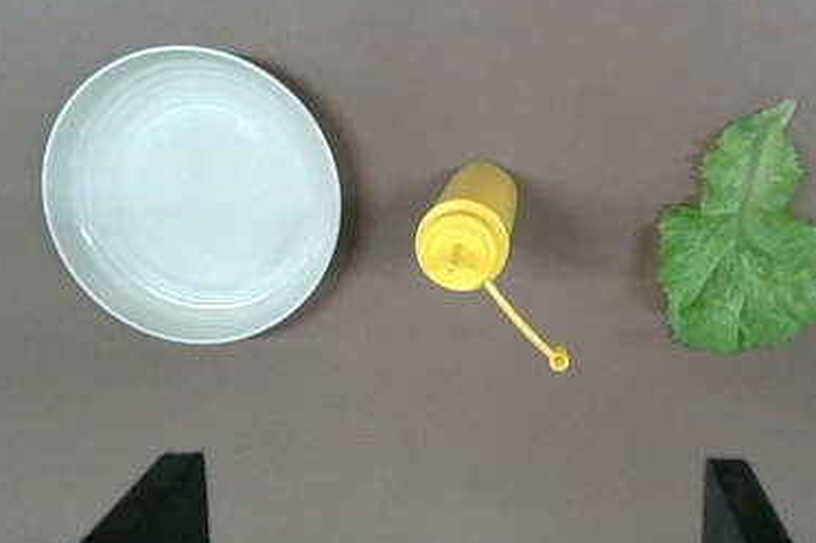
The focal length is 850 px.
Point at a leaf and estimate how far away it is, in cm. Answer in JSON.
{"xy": [744, 276], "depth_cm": 54.8}
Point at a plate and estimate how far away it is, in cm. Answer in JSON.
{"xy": [191, 178], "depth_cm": 56.7}
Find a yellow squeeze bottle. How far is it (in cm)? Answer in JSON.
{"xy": [467, 230], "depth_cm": 41.6}
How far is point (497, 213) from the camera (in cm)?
45.5
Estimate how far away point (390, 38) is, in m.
0.551
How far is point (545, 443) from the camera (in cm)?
59.4
